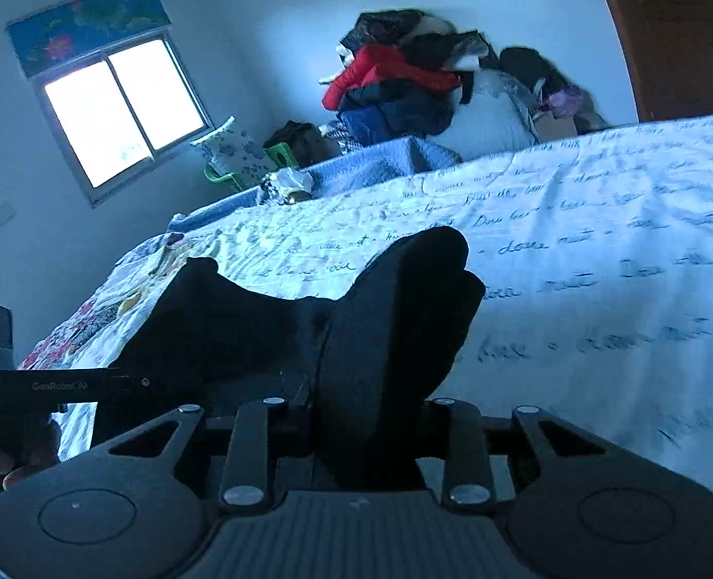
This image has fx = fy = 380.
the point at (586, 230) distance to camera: 12.3 in
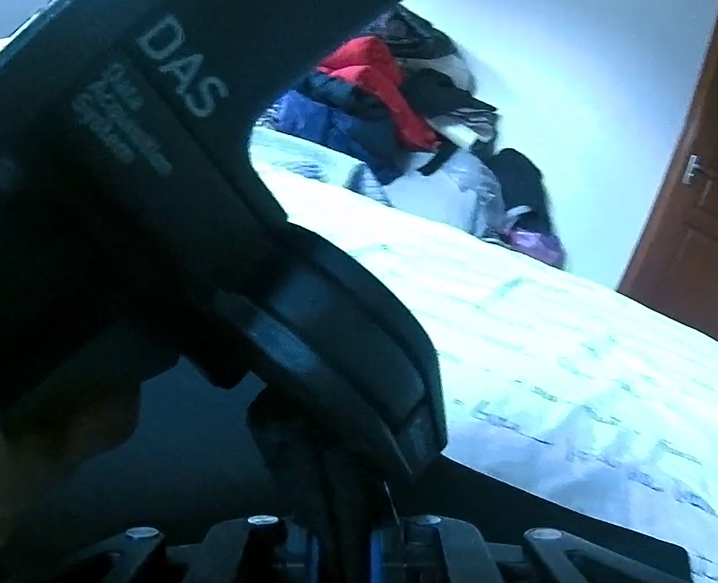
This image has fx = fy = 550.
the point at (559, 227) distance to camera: 90.2 in
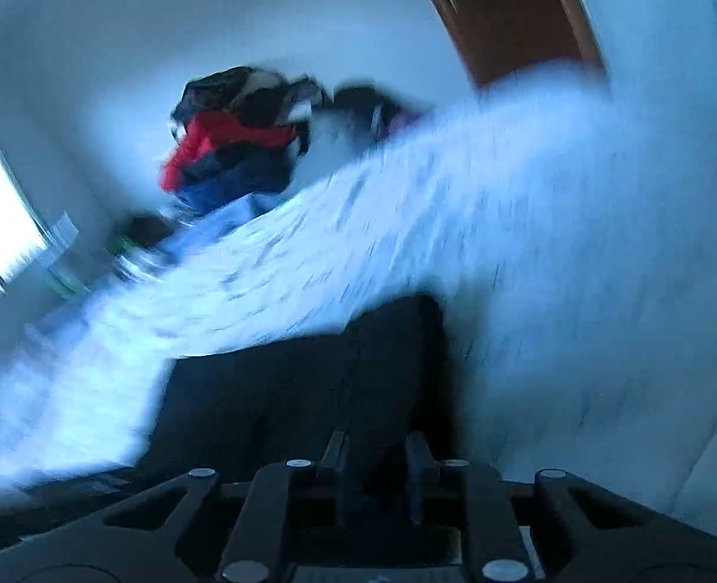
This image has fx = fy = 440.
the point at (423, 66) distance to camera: 105.8 in
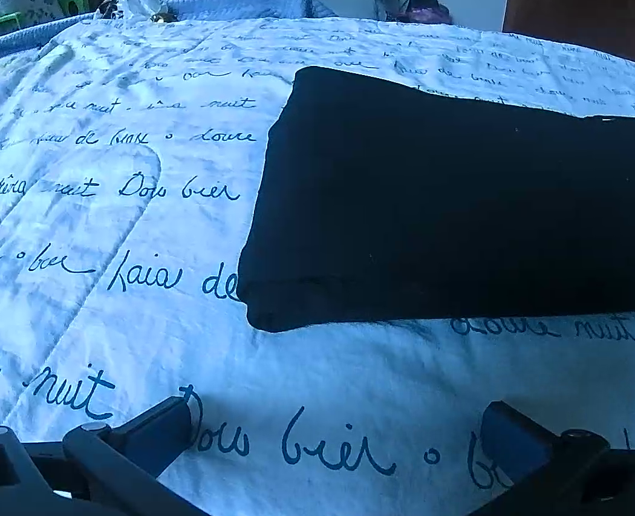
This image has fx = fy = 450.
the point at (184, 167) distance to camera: 10.7 in
